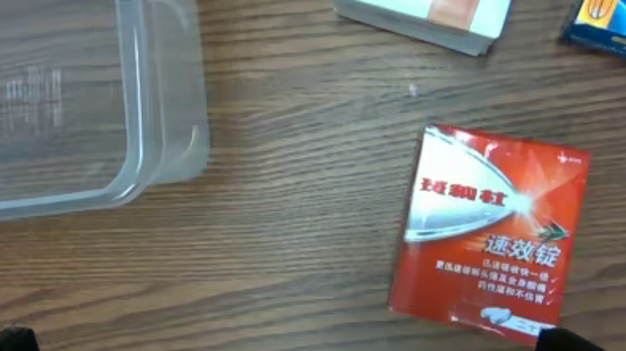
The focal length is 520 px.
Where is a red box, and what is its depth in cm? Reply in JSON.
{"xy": [499, 186], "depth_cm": 22.4}
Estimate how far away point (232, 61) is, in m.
0.285
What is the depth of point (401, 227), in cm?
26.3
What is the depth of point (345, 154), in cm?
27.0
